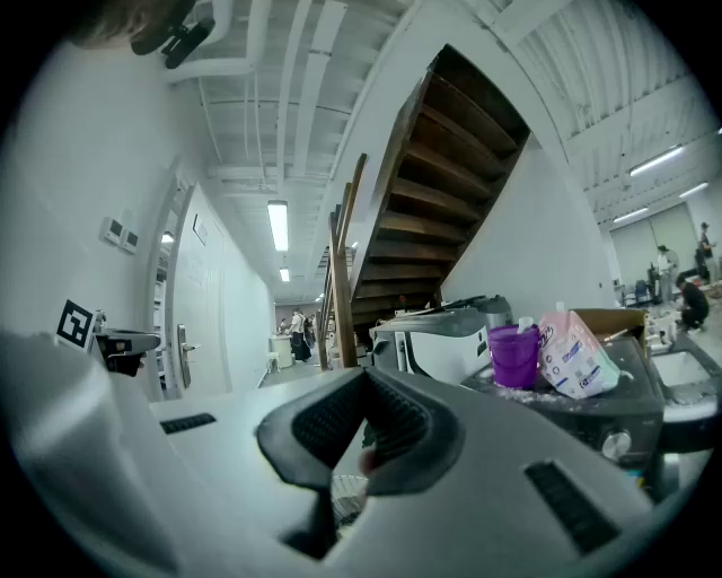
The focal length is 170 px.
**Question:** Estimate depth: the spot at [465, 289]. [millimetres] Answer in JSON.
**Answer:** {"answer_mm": 1838}

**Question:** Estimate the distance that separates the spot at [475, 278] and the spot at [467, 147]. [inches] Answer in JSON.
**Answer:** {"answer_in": 51.3}

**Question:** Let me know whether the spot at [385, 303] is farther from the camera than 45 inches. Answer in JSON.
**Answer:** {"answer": true}

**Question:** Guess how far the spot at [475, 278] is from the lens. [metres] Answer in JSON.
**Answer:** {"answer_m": 1.713}

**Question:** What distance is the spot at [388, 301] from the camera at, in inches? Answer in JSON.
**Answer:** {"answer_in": 84.9}

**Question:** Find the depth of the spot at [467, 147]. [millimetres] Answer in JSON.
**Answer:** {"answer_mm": 958}

